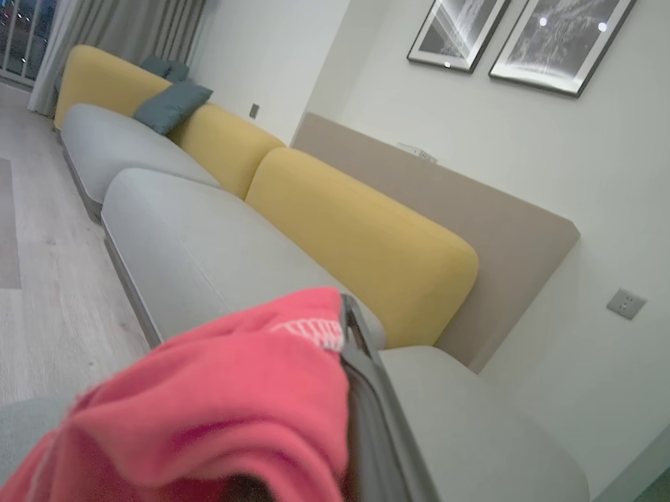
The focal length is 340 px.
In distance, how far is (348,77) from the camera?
2.258 m

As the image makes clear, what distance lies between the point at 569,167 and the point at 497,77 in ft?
1.846

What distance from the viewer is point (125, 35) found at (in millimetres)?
3073

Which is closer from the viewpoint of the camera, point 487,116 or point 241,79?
point 487,116

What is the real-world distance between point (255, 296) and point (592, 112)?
4.631ft

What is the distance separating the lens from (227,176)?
1.934 m

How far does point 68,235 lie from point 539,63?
6.897 ft

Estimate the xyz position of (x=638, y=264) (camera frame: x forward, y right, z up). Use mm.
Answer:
(1137, 991, -45)

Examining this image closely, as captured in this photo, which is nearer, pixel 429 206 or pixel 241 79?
pixel 429 206

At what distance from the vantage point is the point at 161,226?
41.78 inches

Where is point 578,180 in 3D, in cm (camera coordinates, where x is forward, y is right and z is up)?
(131.1, 91.2, 26.5)

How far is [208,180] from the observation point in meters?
1.782

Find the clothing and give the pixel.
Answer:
(217, 390)

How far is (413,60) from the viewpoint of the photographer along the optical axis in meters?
1.955

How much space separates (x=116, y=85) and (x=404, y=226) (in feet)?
7.738

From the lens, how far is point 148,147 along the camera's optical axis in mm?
1799

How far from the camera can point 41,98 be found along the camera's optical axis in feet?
9.344

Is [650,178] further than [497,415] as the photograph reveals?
Yes
